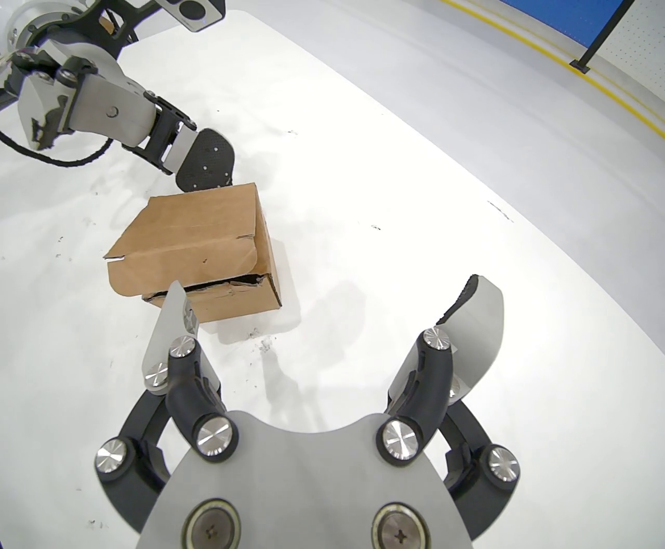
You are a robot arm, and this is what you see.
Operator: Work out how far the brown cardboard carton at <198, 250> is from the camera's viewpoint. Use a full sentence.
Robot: The brown cardboard carton at <198, 250> has a depth from the camera of 143 mm.
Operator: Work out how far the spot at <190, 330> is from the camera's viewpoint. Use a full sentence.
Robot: The spot at <190, 330> has a depth from the camera of 99 mm.
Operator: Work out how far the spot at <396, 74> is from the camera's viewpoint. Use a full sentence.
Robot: The spot at <396, 74> has a depth from the camera of 1514 mm.
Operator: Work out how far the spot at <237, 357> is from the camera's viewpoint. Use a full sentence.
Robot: The spot at <237, 357> has a depth from the camera of 224 mm.
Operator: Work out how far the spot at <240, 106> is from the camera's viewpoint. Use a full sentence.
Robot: The spot at <240, 106> has a depth from the camera of 350 mm.
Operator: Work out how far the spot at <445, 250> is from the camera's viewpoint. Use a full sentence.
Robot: The spot at <445, 250> has a depth from the camera of 260 mm.
